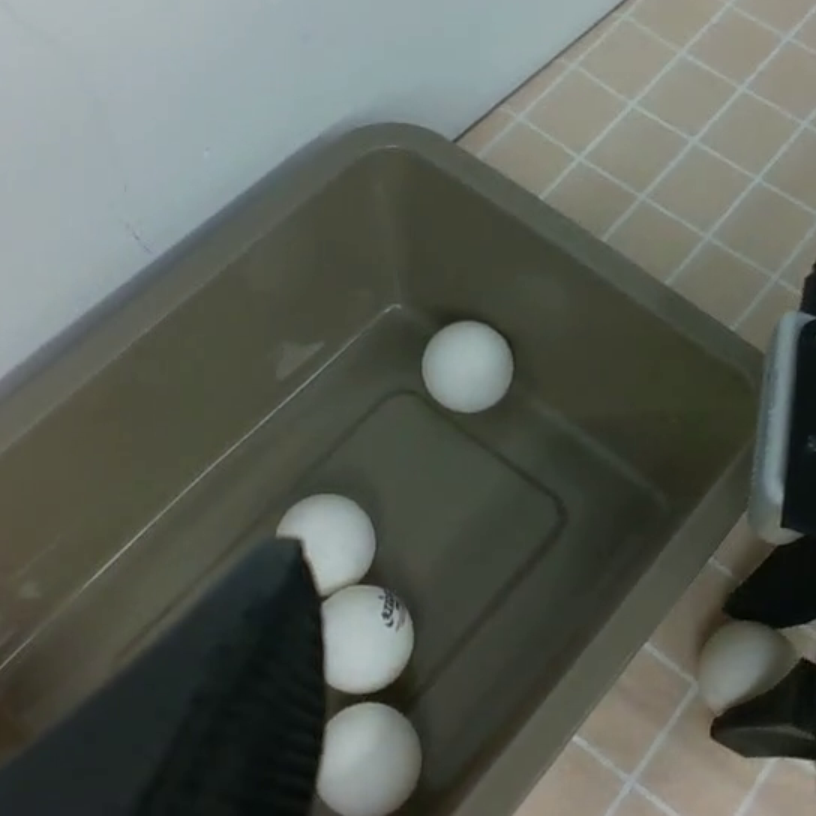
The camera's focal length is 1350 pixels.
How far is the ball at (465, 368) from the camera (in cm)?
57.9
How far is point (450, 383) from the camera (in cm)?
56.9
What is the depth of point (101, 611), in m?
0.54
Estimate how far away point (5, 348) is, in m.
0.50
